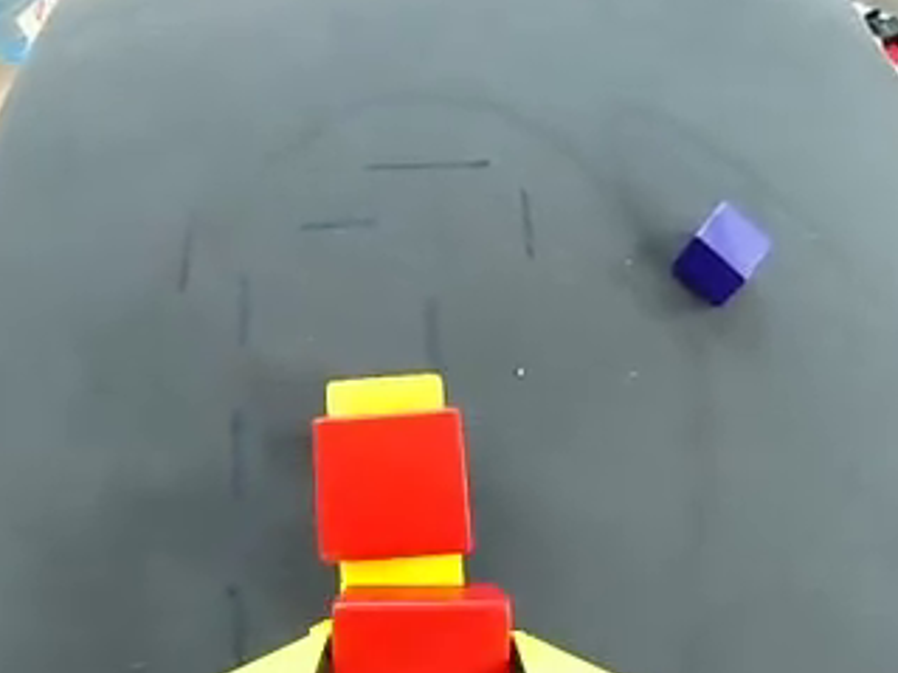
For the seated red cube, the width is 3.0 cm.
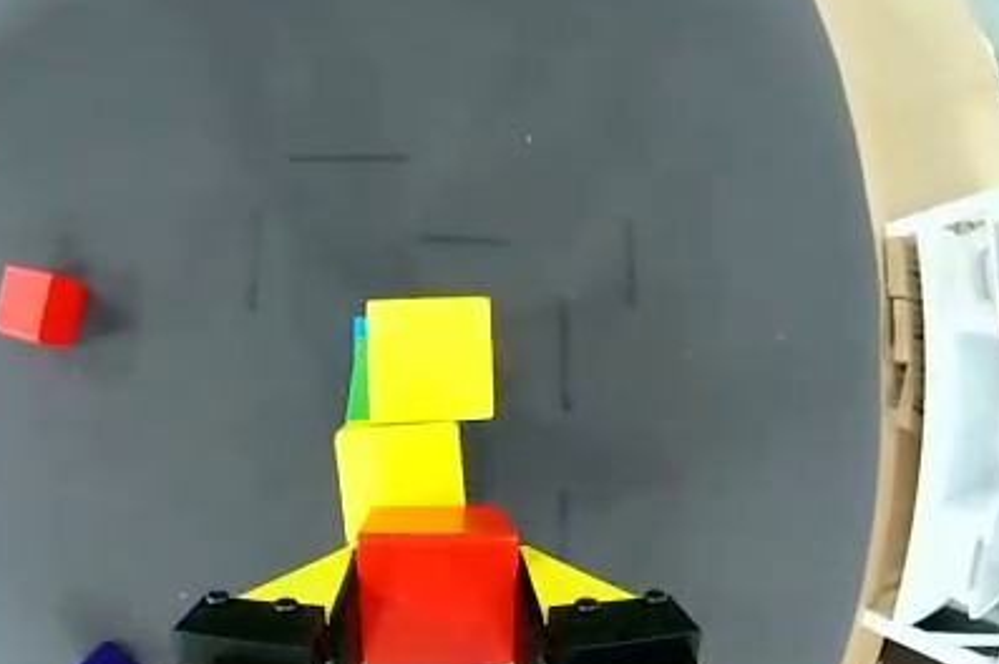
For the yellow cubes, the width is 3.0 cm.
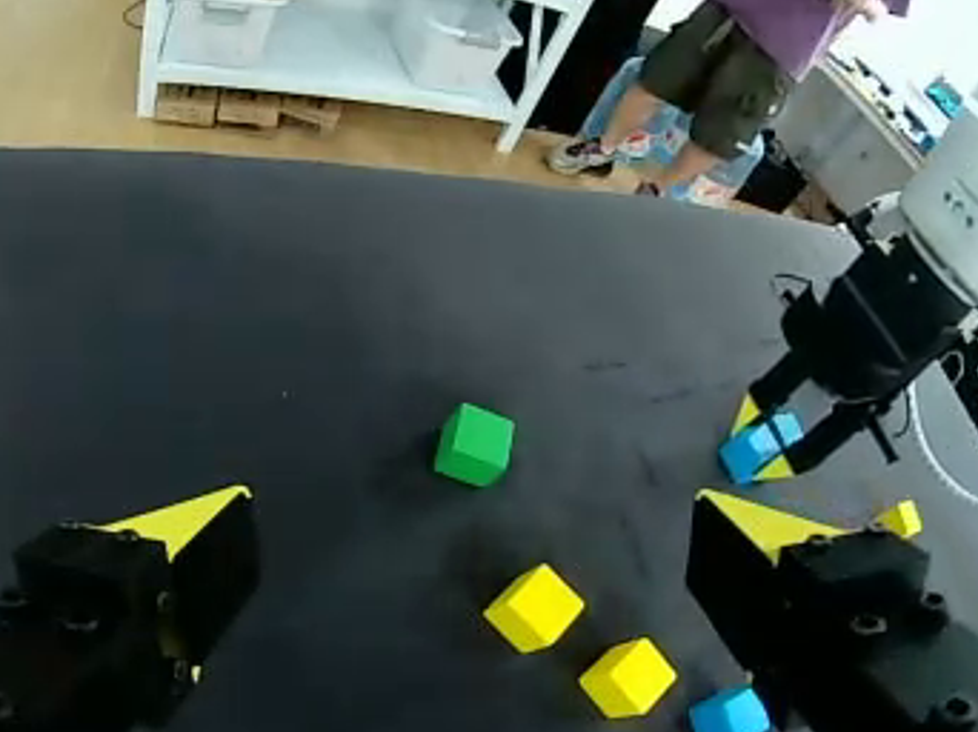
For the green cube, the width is 3.9 cm.
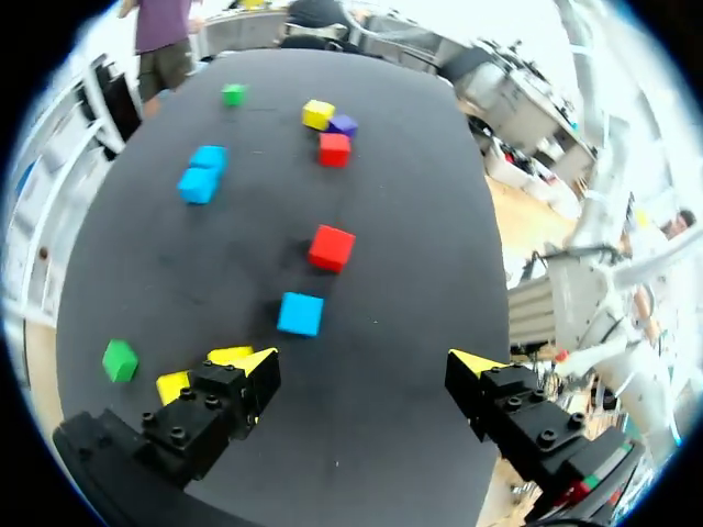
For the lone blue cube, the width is 3.3 cm.
